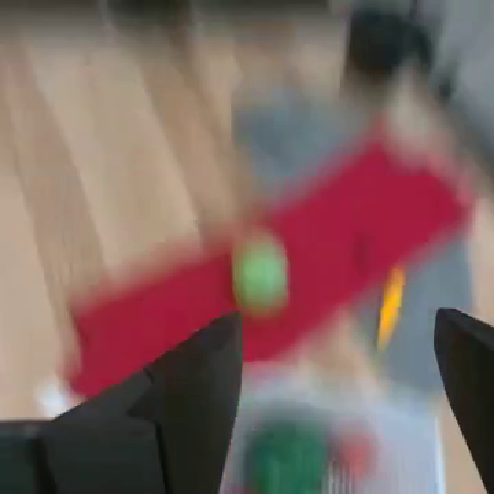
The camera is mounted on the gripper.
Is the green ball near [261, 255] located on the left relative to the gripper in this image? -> yes
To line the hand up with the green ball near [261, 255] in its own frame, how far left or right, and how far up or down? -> Move 4.2 cm left and 8.2 cm down.
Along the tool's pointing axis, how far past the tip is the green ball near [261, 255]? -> The green ball near [261, 255]: 25.5 cm.
